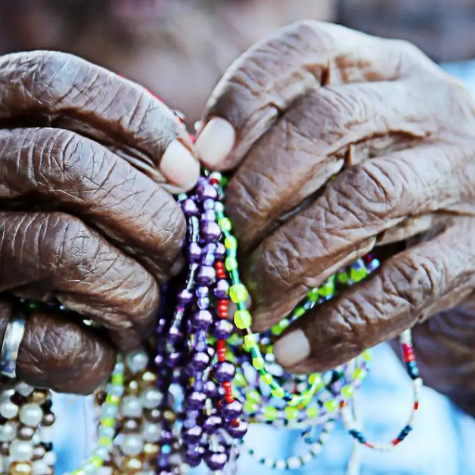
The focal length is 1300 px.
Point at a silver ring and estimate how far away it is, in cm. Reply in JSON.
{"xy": [12, 343], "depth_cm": 36.4}
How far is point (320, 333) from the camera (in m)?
0.370
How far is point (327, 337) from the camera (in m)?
0.369
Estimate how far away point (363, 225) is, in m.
0.365
